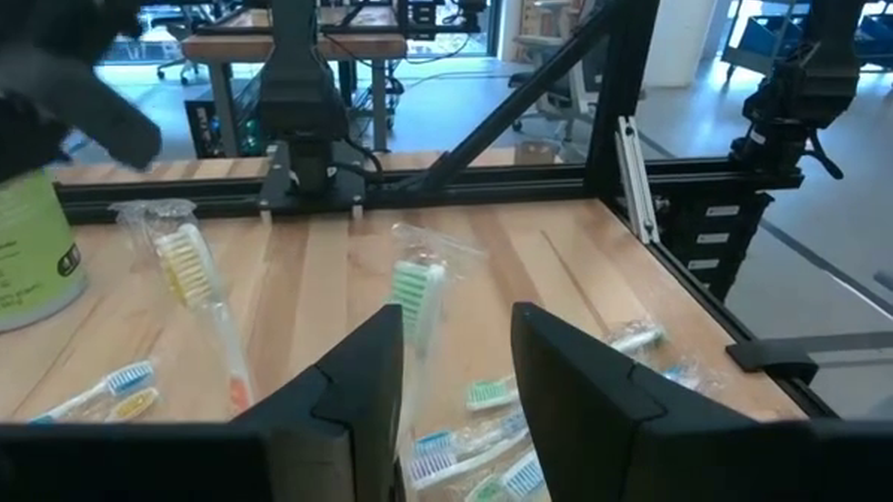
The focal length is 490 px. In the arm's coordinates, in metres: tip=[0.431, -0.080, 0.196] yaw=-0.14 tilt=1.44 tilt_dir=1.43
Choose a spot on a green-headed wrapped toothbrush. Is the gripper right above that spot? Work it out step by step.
Green-headed wrapped toothbrush: at (415, 296)
Where the gripper would land: below the picture
Error right in the picture ≈ -0.011 m
Error up in the picture ≈ 0.035 m
Picture right, in the arm's axes = (cos(yaw), sin(yaw)) = (cos(-0.14), sin(-0.14)) = (0.990, -0.140)
Picture up, in the arm's axes = (-sin(yaw), cos(yaw)) = (0.140, 0.990)
Move = error right * picture right + error up * picture up = -0.011 * (0.990, -0.140) + 0.035 * (0.140, 0.990) = (-0.006, 0.036) m
Target = tip + move = (0.431, -0.080) + (-0.006, 0.036) = (0.425, -0.044) m
Length of the move = sqrt((-0.006)^2 + 0.036^2) = 0.036 m
Lined up (within 0.02 m)? 0.036 >= 0.02, so no
